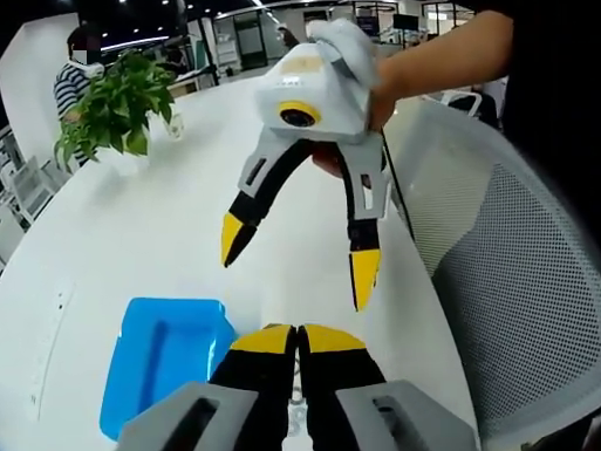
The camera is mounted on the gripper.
Prompt: Camera distance of the container at (161, 359), in inches? Leave out the unit.
Response: 8.7

Prompt: Which is more close to camera, the surface at (251, 56) or the surface at (349, 5)?
Response: surface at (349, 5)

Prompt: depth of the surface at (401, 95)
Answer in inches. Leave out the unit.
Response: 8.0

Prompt: In three-dimensional space, how far apart are the surface at (349, 5) and the container at (161, 359), in inches? Leave out the unit.
Response: 263.0

Prompt: Can you tell how far the surface at (339, 117) is from the camera, in inches? Leave out the unit.
Response: 5.6

Prompt: Out of the surface at (323, 234) and the surface at (148, 43), which is closer in?
Response: surface at (323, 234)

